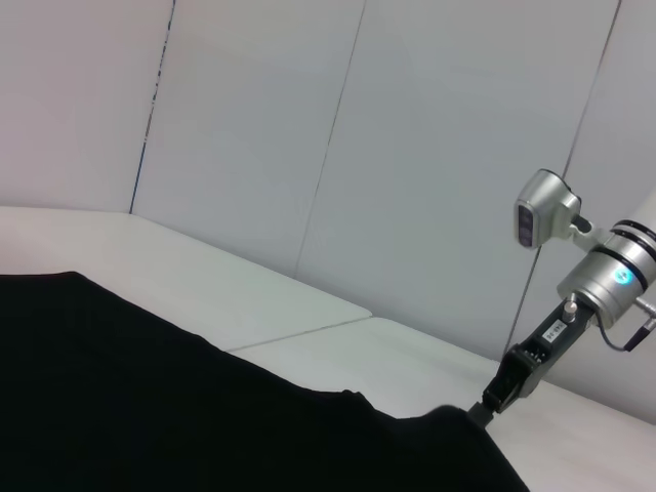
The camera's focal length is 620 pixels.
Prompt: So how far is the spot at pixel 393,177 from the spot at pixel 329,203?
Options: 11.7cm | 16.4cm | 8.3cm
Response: 11.7cm

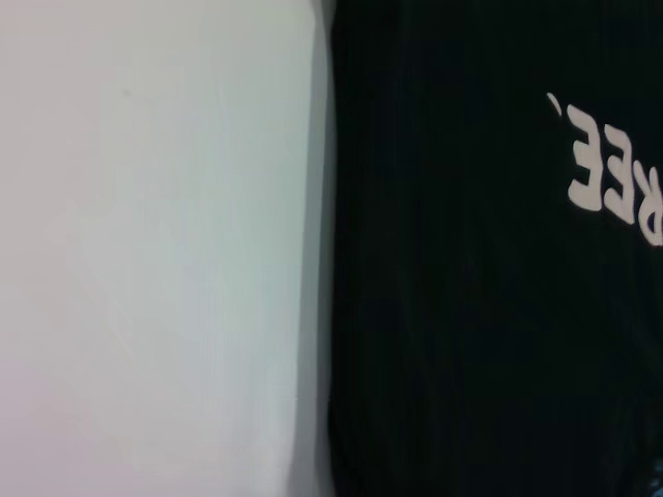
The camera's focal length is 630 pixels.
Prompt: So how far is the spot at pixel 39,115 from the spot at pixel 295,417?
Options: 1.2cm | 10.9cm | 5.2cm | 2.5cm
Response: 10.9cm

